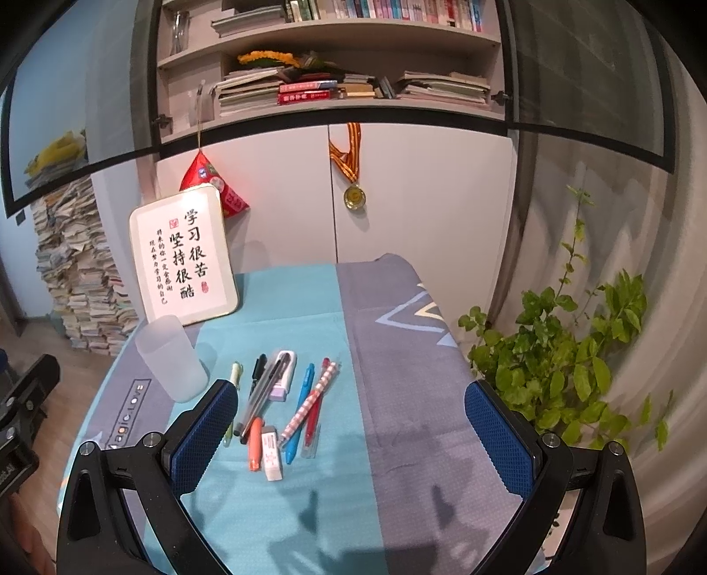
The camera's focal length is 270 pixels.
> The spot at pixel (561, 149) vs the spot at pixel (210, 497): is the first one nearer the camera? Answer yes or no.
No.
> What's the camera's distance to the spot at pixel (412, 498) (cm)?
20.1 centimeters.
> The spot at pixel (412, 498) to the spot at pixel (210, 497), how far (cm)?
20.0 centimeters.
> How far is the spot at pixel (162, 110) from me, looking through this camera (cm)?
50.6 centimeters.
